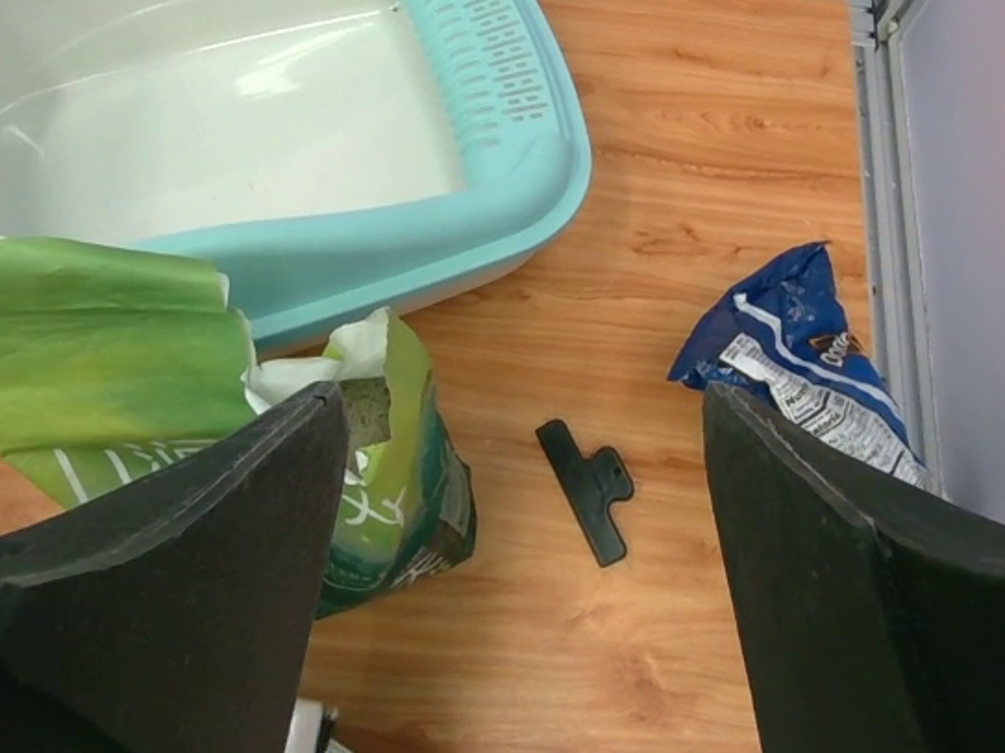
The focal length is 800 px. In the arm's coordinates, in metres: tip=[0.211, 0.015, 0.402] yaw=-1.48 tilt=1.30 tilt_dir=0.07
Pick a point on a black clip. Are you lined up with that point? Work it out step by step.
Black clip: pixel (596, 481)
Where the gripper would land if lowered straight down: (482, 588)
Gap right in the picture ≈ 0.074 m
Gap up in the picture ≈ 0.067 m
Picture right, in the arm's axes = (cos(yaw), sin(yaw)) = (cos(-1.48), sin(-1.48)) = (0.091, -0.996)
Picture up, in the arm's axes = (-sin(yaw), cos(yaw)) = (0.996, 0.091)
Move = gap right × picture right + gap up × picture up = 0.074 × (0.091, -0.996) + 0.067 × (0.996, 0.091) = (0.073, -0.068) m
Goal = tip + move = (0.211, 0.015) + (0.073, -0.068) = (0.284, -0.053) m
Distance to move = √(0.073² + (-0.068)²) = 0.100 m
Lined up (within 0.02 m)? 0.100 ≥ 0.02, so no
